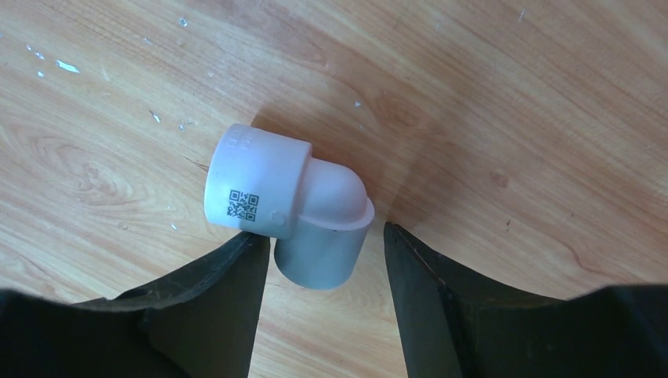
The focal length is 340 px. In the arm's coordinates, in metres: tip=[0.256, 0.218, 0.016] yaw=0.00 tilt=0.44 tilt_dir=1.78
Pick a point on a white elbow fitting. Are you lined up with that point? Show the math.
White elbow fitting: at (281, 194)
Where the gripper would land: (317, 227)
Offset right in the picture ≈ -0.006 m
Offset up in the picture ≈ 0.031 m
Picture right, in the arm's axes = (cos(yaw), sin(yaw)) = (cos(0.00), sin(0.00)) = (1.000, 0.000)
Picture up, in the arm's axes = (-sin(yaw), cos(yaw)) = (0.000, 1.000)
Move = offset right × picture right + offset up × picture up = -0.006 × (1.000, 0.000) + 0.031 × (0.000, 1.000) = (-0.006, 0.031) m
Target = tip + move = (0.256, 0.218) + (-0.006, 0.031) = (0.250, 0.249) m
Distance to move = √((-0.006)² + 0.031²) = 0.032 m
Lined up (within 0.02 m)? 0.032 ≥ 0.02, so no
